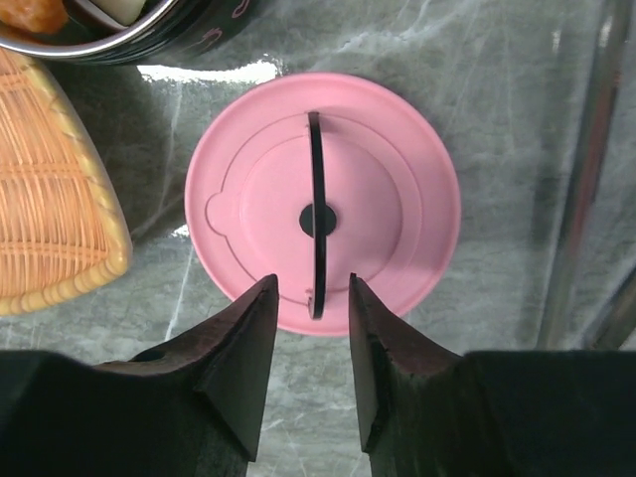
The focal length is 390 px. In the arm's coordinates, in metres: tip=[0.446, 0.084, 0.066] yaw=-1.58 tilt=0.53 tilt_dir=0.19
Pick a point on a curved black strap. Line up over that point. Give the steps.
Curved black strap: at (316, 302)
Where the gripper would land: (311, 284)
Gap right in the picture ~ 0.002 m
Gap up in the picture ~ -0.006 m
Picture right, in the arm's axes = (cos(yaw), sin(yaw)) = (cos(-1.58), sin(-1.58)) = (-0.009, -1.000)
Picture up, in the arm's axes = (-sin(yaw), cos(yaw)) = (1.000, -0.009)
Move = gap right * picture right + gap up * picture up = 0.002 * (-0.009, -1.000) + (-0.006) * (1.000, -0.009) = (-0.006, -0.002) m
New position = tip + move = (0.446, 0.084) + (-0.006, -0.002) = (0.440, 0.082) m
Distance to move = sqrt((-0.006)**2 + (-0.002)**2) = 0.006 m
Lined up to begin with (within 0.02 m)? 0.006 < 0.02, so yes
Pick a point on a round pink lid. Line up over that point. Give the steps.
Round pink lid: at (392, 189)
Where the gripper would land: (311, 284)
Gap right in the picture ~ 0.030 m
Gap up in the picture ~ 0.030 m
Picture right, in the arm's axes = (cos(yaw), sin(yaw)) = (cos(-1.58), sin(-1.58)) = (-0.009, -1.000)
Picture up, in the arm's axes = (-sin(yaw), cos(yaw)) = (1.000, -0.009)
Move = gap right * picture right + gap up * picture up = 0.030 * (-0.009, -1.000) + 0.030 * (1.000, -0.009) = (0.030, -0.030) m
New position = tip + move = (0.446, 0.084) + (0.030, -0.030) = (0.476, 0.054) m
Distance to move = sqrt(0.030**2 + (-0.030)**2) = 0.042 m
Lined up to begin with (within 0.02 m)? 0.042 >= 0.02, so no
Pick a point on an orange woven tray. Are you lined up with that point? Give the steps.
Orange woven tray: at (65, 238)
Where the gripper would land: (311, 284)
Gap right in the picture ~ -0.126 m
Gap up in the picture ~ 0.003 m
Picture right, in the arm's axes = (cos(yaw), sin(yaw)) = (cos(-1.58), sin(-1.58)) = (-0.009, -1.000)
Picture up, in the arm's axes = (-sin(yaw), cos(yaw)) = (1.000, -0.009)
Move = gap right * picture right + gap up * picture up = -0.126 * (-0.009, -1.000) + 0.003 * (1.000, -0.009) = (0.004, 0.126) m
New position = tip + move = (0.446, 0.084) + (0.004, 0.126) = (0.450, 0.210) m
Distance to move = sqrt(0.004**2 + 0.126**2) = 0.126 m
Lined up (within 0.02 m)? 0.126 >= 0.02, so no
